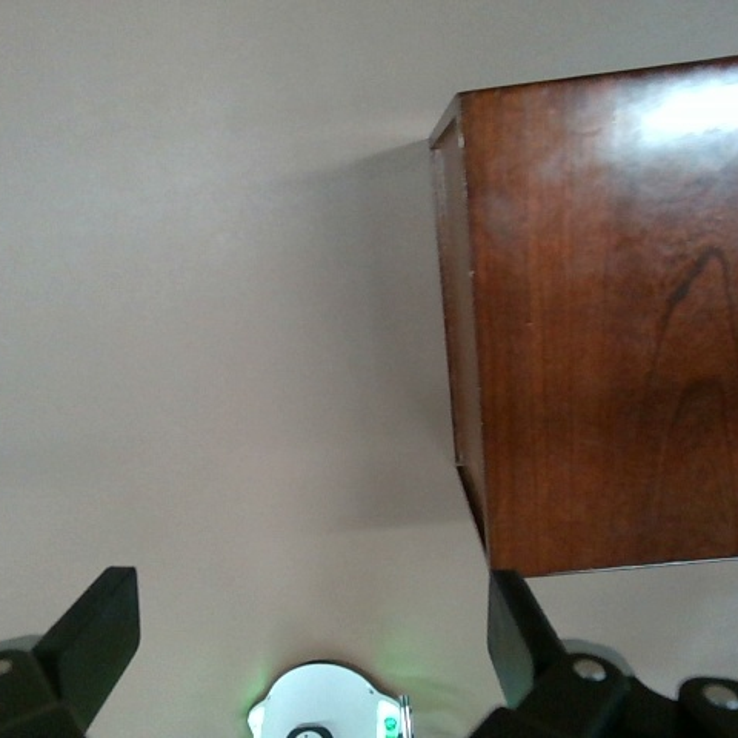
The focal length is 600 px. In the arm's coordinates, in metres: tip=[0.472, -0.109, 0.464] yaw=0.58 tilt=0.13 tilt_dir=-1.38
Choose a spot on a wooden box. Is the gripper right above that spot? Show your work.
Wooden box: at (638, 308)
Going straight down, the gripper lands at: (363, 340)
Offset right in the image ≈ 0.191 m
Offset up in the image ≈ 0.053 m
Image right, in the arm's axes = (cos(yaw), sin(yaw)) = (cos(0.58), sin(0.58)) = (0.836, 0.548)
Image up, in the arm's axes = (-sin(yaw), cos(yaw)) = (-0.548, 0.836)
Move = offset right × image right + offset up × image up = 0.191 × (0.836, 0.548) + 0.053 × (-0.548, 0.836) = (0.131, 0.149) m
Goal = tip + move = (0.472, -0.109) + (0.131, 0.149) = (0.603, 0.040) m
Distance to move = √(0.131² + 0.149²) = 0.198 m
Lined up (within 0.02 m)? 0.198 ≥ 0.02, so no
